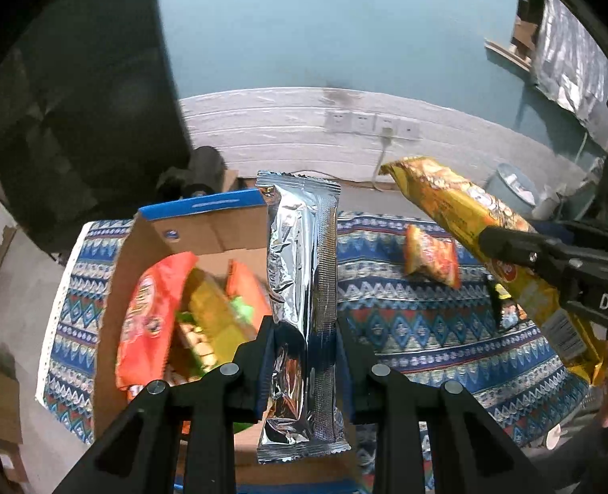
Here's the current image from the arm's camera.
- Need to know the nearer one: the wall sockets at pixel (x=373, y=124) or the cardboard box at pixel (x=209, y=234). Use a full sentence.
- Comparing how far the wall sockets at pixel (x=373, y=124) and the cardboard box at pixel (x=209, y=234) are from the camera, the nearer is the cardboard box.
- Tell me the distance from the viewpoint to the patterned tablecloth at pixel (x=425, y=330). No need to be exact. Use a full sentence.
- The depth of the patterned tablecloth at pixel (x=425, y=330) is 29 cm.
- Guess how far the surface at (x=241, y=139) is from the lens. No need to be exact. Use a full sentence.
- The surface at (x=241, y=139) lies at roughly 82 cm from the camera.
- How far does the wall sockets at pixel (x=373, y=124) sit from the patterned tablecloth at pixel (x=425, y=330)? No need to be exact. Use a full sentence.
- Between the patterned tablecloth at pixel (x=425, y=330) and the wall sockets at pixel (x=373, y=124), the distance is 72 cm.
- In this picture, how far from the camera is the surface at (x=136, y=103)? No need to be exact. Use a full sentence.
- The camera is separated from the surface at (x=136, y=103) by 45 cm.
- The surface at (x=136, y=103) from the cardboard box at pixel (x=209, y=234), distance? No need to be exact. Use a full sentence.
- The real-world distance between the surface at (x=136, y=103) and the cardboard box at pixel (x=209, y=234) is approximately 50 cm.
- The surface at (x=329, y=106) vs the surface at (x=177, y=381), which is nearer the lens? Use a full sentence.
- Of the surface at (x=329, y=106) and the surface at (x=177, y=381), nearest the camera position is the surface at (x=177, y=381).
